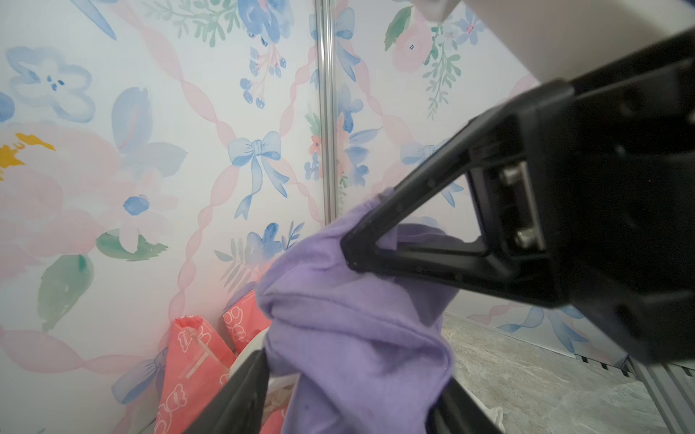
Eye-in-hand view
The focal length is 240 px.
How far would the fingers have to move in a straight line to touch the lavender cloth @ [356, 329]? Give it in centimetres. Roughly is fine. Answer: 2 centimeters.
